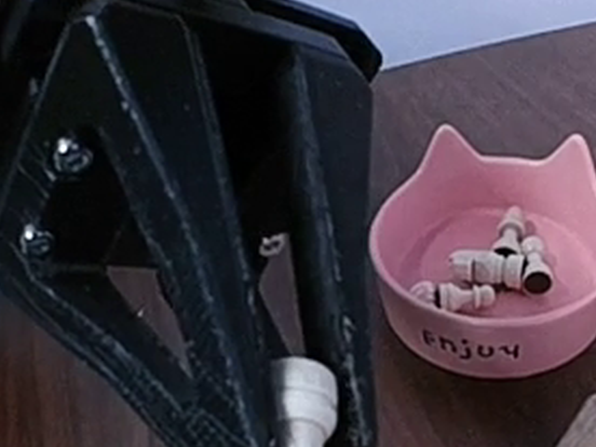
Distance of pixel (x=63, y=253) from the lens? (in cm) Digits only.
13.8
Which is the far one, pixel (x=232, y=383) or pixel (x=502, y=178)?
pixel (x=502, y=178)
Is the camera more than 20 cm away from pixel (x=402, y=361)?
yes
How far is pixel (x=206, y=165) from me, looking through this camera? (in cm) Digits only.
11.4
